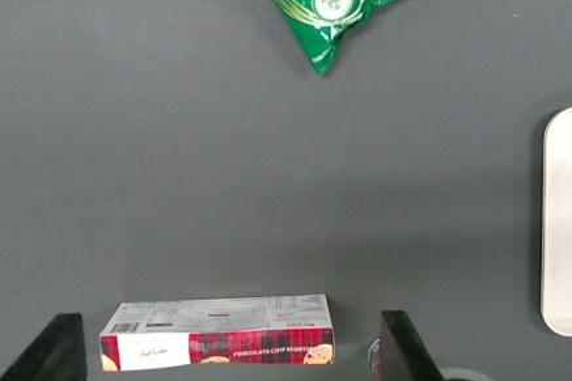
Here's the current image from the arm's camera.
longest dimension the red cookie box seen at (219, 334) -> The overall length of the red cookie box seen at (219, 334) works out to 236mm.
